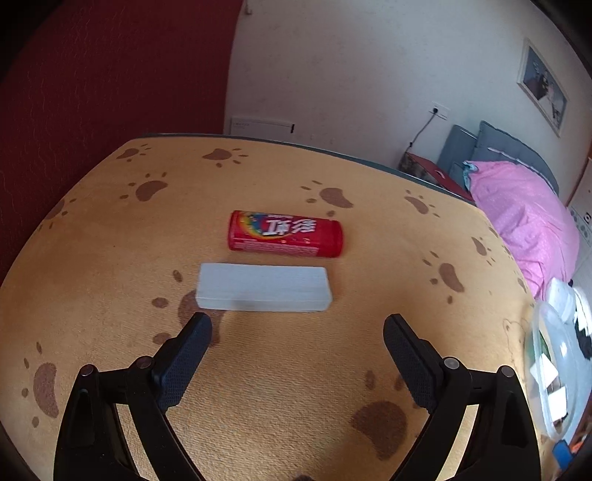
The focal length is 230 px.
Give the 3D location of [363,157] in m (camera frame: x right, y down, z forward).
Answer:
(0.457, -0.645, 1.424)

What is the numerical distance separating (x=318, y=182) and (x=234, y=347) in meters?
0.222

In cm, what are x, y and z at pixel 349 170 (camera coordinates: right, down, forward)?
(8.2, -12.5, 33.1)

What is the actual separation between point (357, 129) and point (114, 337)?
1546mm

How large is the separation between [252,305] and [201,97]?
962 millimetres

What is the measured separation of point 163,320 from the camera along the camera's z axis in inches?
5.14

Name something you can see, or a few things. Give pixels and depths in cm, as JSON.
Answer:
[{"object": "red can", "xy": [285, 232], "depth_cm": 17.1}, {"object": "white box", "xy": [263, 288], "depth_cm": 14.8}, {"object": "counter", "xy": [110, 259], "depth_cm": 14.9}]

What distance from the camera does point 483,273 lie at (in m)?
0.237

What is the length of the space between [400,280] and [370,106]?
1412 millimetres

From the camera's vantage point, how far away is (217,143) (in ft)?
1.052

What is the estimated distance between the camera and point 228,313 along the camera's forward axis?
0.146 meters

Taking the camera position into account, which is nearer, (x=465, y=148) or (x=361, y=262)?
(x=361, y=262)

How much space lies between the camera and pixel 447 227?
0.945 ft

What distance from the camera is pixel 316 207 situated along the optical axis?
24.5 cm

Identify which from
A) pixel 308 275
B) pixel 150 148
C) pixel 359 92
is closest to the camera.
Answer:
pixel 308 275

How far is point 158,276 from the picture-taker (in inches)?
5.95

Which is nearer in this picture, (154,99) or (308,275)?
(308,275)

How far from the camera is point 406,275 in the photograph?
0.664 feet
